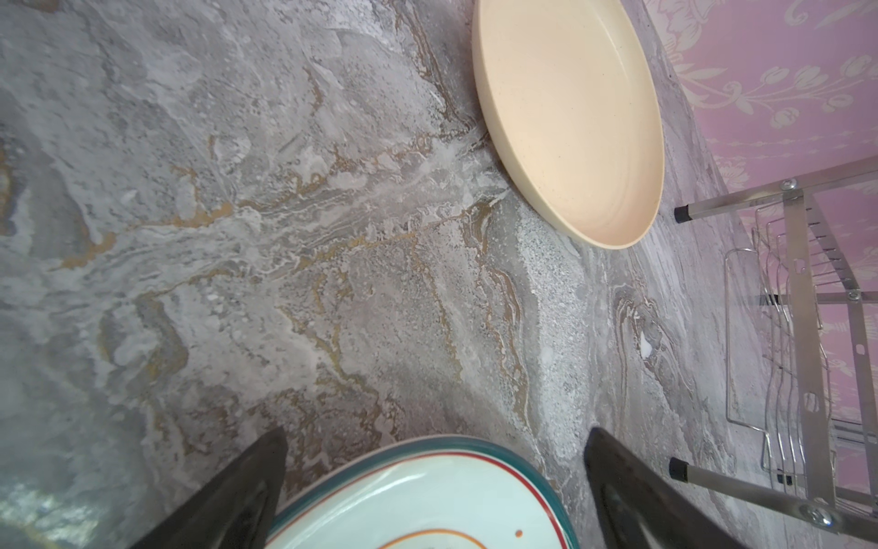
Input: Compute the lateral displacement of the cream plate near (x=443, y=492) from the center of the fingertips. (Unit: cm)
Output: 0.4 centimetres right
Input: Determine the left-right offset of the dish rack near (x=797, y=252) from the fingertips. (Unit: cm)
Output: 29.7 centimetres right
Input: What forward advance puts the fingertips level with the dish rack? (Unit: cm)
Output: Around 16.3 centimetres
Input: Along the line the hand is pointing, how far ahead of the fingertips does the cream plate near (x=443, y=492) lie? (Unit: cm)
Output: Around 1.3 centimetres
